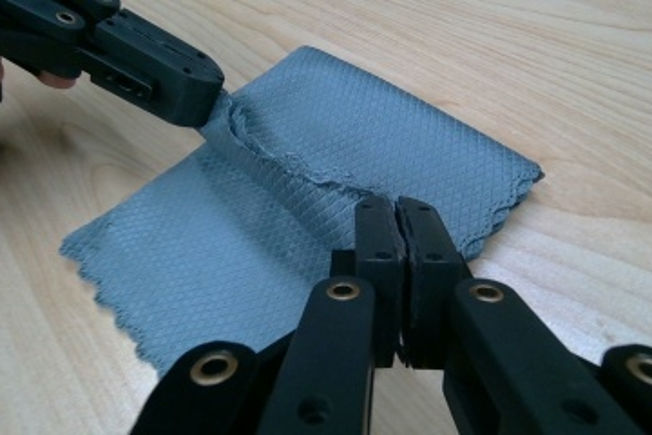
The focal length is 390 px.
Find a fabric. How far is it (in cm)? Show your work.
Location: (203, 256)
Endpoints: (116, 312), (448, 116)
Size in pixels = √((448 − 116)² + (312 − 116)²) = 386 px
Physical size ≈ 14.0 cm
Distance = focal length × physical size / size in pixels = 390 × 14.0 / 386 = 14.1 cm
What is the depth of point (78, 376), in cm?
13.1
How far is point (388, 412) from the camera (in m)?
0.113
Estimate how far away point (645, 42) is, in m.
0.180
